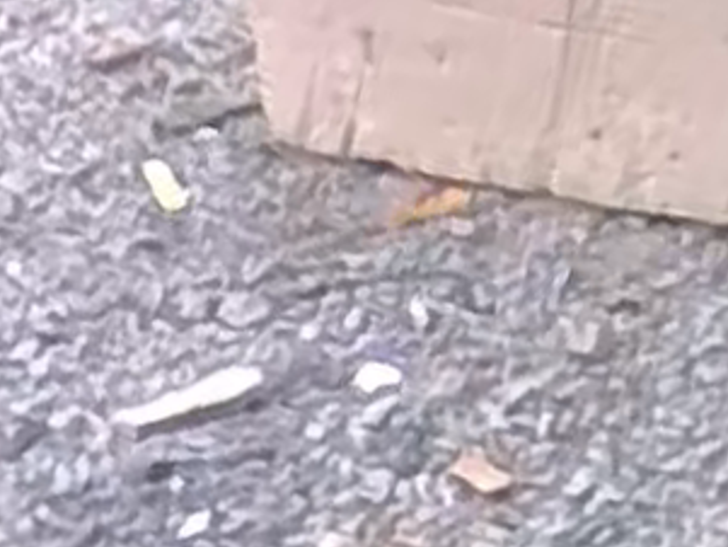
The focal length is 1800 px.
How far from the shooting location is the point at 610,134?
94.4cm

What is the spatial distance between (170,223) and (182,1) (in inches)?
12.55

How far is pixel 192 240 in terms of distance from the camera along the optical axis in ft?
3.394

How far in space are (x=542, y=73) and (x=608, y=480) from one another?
0.253 meters

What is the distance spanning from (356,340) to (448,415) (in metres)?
0.085

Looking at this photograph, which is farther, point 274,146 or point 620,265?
point 274,146

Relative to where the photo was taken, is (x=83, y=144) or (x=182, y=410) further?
(x=83, y=144)

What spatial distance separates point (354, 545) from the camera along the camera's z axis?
78.6 centimetres

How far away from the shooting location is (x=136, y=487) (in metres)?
0.839

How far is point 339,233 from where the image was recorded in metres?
1.015

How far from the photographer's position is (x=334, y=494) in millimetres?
818

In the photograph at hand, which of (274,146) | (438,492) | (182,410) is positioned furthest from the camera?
(274,146)

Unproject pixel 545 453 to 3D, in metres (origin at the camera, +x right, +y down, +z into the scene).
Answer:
(0.082, 0.082, 0.816)

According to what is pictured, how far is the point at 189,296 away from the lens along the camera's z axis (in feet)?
3.193

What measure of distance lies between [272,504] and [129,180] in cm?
33.4

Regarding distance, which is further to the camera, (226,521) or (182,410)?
(182,410)

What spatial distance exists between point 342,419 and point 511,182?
204 mm

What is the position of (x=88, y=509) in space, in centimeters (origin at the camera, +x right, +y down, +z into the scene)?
(-12.5, 10.8, 83.6)

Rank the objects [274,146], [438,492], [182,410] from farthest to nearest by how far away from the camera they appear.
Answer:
1. [274,146]
2. [182,410]
3. [438,492]

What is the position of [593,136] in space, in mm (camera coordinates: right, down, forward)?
(122, -73, 952)

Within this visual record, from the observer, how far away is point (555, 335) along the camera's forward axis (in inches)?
35.06

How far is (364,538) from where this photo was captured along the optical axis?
790 mm

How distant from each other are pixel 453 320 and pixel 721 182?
6.18 inches
